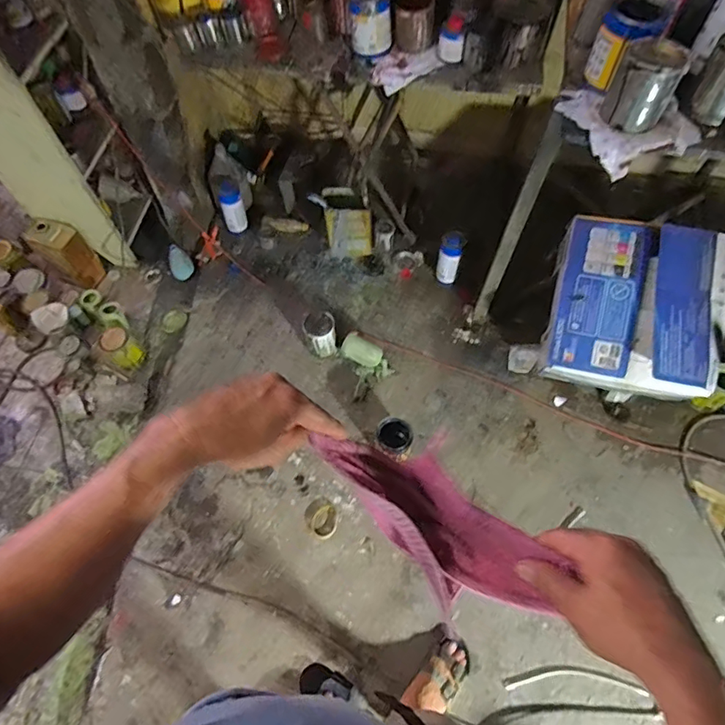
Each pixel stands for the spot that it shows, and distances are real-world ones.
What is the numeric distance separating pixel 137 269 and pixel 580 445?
1688 mm

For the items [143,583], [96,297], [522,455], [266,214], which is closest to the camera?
[143,583]

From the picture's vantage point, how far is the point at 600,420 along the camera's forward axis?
1569 mm

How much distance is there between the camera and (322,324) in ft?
5.214

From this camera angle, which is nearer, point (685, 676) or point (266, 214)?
point (685, 676)

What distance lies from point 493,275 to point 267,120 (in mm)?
1276

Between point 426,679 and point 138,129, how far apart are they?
1813 mm

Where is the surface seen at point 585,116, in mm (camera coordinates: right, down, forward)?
(399, -439, 892)

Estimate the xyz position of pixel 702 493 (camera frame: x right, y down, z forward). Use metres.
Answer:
(0.967, 0.372, 1.417)

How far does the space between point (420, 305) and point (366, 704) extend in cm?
120.7

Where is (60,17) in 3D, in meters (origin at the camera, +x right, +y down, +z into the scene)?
(-0.869, -0.994, 1.435)

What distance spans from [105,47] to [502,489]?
66.67 inches

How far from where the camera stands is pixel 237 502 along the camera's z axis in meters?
1.471

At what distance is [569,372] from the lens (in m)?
1.347

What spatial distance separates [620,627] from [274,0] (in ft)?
5.374

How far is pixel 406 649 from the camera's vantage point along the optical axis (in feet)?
4.196

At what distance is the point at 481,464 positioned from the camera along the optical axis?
150.4 centimetres

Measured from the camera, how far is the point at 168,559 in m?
1.399

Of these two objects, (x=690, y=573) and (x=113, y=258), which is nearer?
(x=690, y=573)

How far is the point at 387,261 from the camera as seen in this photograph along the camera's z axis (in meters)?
1.859

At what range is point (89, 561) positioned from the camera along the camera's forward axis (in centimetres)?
38.1

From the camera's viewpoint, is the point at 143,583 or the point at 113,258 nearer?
the point at 143,583

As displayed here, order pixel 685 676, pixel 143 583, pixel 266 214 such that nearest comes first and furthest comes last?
1. pixel 685 676
2. pixel 143 583
3. pixel 266 214
